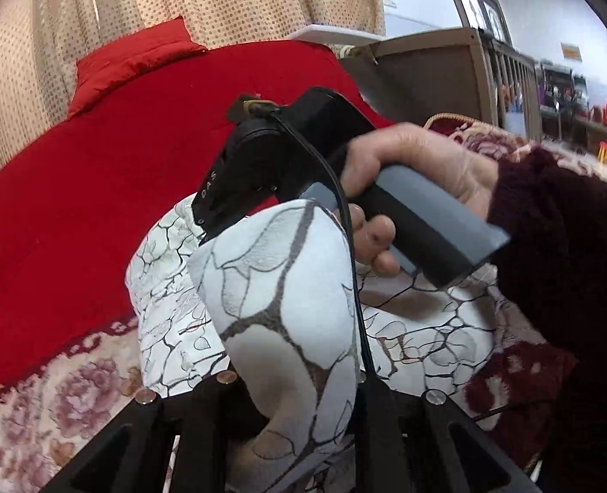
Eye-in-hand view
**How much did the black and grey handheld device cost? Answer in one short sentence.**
I can't tell its price from the photo.

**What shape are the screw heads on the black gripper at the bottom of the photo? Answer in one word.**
Round

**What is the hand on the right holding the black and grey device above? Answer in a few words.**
White fabric with a cracked-line pattern

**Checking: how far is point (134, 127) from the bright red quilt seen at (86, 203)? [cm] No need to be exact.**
19

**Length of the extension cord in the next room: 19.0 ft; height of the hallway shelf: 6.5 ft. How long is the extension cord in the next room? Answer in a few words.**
19.0 ft

